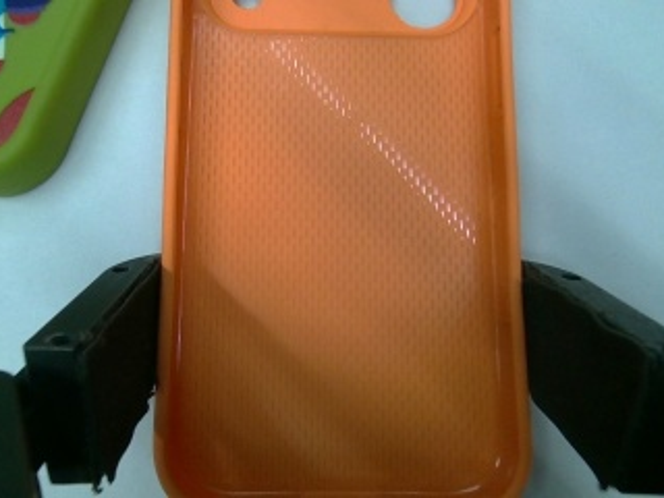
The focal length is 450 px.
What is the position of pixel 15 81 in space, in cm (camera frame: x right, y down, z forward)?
(-7.0, -3.7, 9.4)

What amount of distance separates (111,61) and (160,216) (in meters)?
0.05

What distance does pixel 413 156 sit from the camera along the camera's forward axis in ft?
0.31

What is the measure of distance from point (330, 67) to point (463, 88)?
0.091 ft

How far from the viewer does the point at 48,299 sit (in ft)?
0.32

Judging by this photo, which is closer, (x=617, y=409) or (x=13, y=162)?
(x=617, y=409)

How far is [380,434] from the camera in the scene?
8.6 cm

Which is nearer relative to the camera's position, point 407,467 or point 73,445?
point 73,445

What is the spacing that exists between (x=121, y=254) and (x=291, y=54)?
58mm

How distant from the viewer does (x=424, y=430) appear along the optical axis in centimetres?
8.6

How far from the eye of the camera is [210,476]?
8.2 cm

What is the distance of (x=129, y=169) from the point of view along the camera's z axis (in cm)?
10.3

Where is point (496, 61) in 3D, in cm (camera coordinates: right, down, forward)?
(3.3, -3.8, 9.4)

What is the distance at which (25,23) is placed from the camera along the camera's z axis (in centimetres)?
9.6

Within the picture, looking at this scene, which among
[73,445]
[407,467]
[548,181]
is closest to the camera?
[73,445]

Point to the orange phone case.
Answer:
[341, 239]

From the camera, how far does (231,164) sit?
9.0 centimetres

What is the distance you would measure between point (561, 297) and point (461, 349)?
0.02 meters
